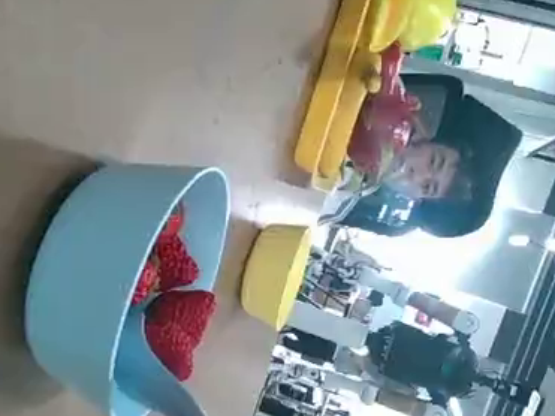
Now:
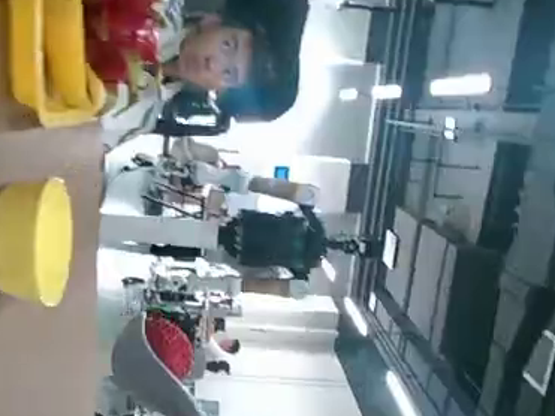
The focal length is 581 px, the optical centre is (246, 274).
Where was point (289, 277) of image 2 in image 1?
[428, 400]
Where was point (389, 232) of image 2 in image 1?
[534, 391]
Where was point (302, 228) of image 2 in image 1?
[453, 354]
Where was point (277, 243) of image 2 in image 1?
[424, 362]
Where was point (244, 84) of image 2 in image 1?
[441, 199]
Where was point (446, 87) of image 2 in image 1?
out of view
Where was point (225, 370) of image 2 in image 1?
out of view
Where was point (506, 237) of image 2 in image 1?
out of view
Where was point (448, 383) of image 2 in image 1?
out of view
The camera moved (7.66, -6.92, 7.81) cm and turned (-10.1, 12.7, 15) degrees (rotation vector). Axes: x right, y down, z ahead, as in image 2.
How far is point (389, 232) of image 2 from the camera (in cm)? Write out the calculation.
Same point in image 1: (534, 391)
Lens distortion: small
Without the rotation = (534, 391) rotated by (10.1, -12.7, -15) degrees = (392, 227)
Disparity in y = 227 - 232 = -5 px, too small to triangulate
Depth ≈ 700.3 cm
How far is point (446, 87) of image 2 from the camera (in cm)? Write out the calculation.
Same point in image 1: out of view, so can't triangulate
Depth ≈ 492.8 cm
